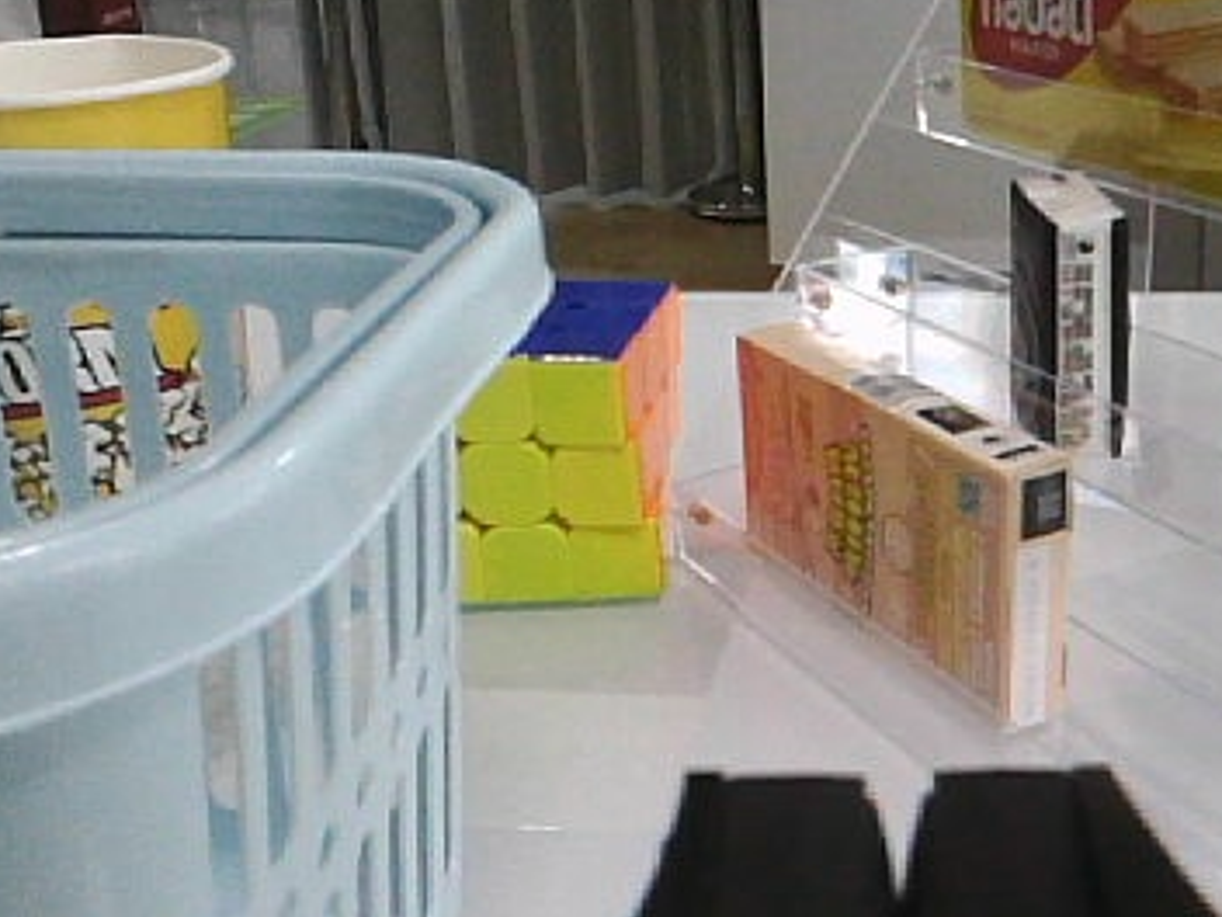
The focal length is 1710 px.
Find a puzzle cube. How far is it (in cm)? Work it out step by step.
Position in the image: (574, 425)
Edges: (569, 283), (569, 599)
Span in pixels = 599 - 283 = 316 px
True span ≈ 11.2 cm
Depth = focal length * true span / span in pixels = 1710 * 11.2 / 316 = 60.6 cm
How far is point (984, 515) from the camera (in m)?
0.479
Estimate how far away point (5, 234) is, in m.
0.391
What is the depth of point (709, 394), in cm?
76.4
